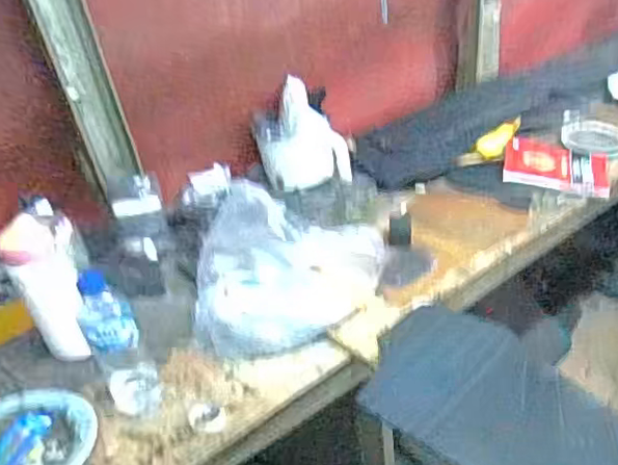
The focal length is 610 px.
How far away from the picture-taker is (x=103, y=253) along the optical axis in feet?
3.842

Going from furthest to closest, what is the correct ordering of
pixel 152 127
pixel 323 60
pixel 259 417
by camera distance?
pixel 323 60
pixel 152 127
pixel 259 417

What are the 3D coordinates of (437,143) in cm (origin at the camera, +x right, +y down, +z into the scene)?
(32.2, -21.6, 149.9)

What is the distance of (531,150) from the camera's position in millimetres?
1416

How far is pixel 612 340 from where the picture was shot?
83.94 inches

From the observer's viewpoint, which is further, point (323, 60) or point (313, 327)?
point (323, 60)

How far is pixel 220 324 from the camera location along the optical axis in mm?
975

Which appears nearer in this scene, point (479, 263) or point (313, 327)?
point (313, 327)

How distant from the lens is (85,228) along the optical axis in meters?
1.170

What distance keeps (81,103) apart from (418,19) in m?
0.816

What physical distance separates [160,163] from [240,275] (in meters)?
0.469

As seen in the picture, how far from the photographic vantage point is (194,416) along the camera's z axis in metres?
0.902

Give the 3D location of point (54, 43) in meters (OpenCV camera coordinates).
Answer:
(-0.368, -0.278, 1.097)

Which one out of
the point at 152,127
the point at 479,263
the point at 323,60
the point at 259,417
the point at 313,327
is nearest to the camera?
the point at 259,417

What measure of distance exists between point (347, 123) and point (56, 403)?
2.950ft

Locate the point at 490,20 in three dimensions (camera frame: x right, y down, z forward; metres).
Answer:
(0.494, -0.562, 1.646)

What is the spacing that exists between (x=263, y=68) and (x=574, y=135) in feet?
2.658

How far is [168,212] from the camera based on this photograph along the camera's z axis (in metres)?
1.247

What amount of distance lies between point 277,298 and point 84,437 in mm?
324

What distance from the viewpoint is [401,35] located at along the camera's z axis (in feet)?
5.070

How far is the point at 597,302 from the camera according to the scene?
7.180ft

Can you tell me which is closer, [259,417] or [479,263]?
[259,417]

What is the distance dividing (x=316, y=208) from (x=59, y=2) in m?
0.526
